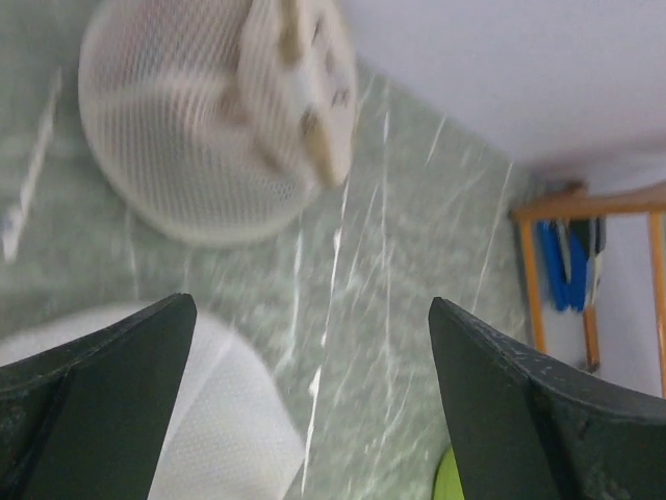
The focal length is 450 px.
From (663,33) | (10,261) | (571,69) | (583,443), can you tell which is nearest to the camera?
(583,443)

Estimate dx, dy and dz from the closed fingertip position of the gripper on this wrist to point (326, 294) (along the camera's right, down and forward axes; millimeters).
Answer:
(2, 18, 223)

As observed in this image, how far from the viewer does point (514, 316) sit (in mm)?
576

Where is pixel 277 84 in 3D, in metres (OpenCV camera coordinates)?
(-0.027, -0.079, 0.215)

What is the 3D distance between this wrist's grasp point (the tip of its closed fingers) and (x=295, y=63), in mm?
127

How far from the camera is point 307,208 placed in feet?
1.18

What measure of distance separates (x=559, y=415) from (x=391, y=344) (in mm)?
363

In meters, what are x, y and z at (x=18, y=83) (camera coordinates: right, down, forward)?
(-0.167, -0.088, 0.234)

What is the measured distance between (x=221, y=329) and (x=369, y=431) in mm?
206

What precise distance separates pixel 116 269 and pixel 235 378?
97 millimetres

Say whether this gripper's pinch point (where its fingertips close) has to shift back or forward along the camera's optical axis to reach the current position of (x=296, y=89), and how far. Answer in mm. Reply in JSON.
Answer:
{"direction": "forward", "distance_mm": 68}

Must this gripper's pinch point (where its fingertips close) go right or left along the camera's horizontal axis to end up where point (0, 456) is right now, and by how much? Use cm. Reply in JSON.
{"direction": "left", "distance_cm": 4.0}

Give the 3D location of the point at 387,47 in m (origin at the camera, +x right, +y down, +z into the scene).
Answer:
(0.047, -0.173, 0.385)

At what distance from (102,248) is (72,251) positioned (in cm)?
1.6

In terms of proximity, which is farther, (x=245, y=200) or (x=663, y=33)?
(x=663, y=33)

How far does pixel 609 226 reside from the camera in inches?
28.75

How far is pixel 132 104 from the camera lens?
0.706 ft

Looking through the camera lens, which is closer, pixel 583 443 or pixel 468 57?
pixel 583 443

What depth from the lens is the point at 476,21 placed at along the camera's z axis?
1.130 ft

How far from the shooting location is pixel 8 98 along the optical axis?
23.2 cm

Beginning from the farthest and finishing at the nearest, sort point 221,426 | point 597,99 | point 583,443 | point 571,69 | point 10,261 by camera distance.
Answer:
point 597,99, point 571,69, point 221,426, point 10,261, point 583,443

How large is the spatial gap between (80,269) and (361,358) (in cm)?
23.9

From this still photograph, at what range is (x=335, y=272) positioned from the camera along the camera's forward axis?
379 millimetres

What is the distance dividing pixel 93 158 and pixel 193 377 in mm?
139

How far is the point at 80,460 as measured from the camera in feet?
0.27

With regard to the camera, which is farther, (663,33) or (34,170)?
(663,33)

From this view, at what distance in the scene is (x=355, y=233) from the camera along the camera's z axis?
1.292ft
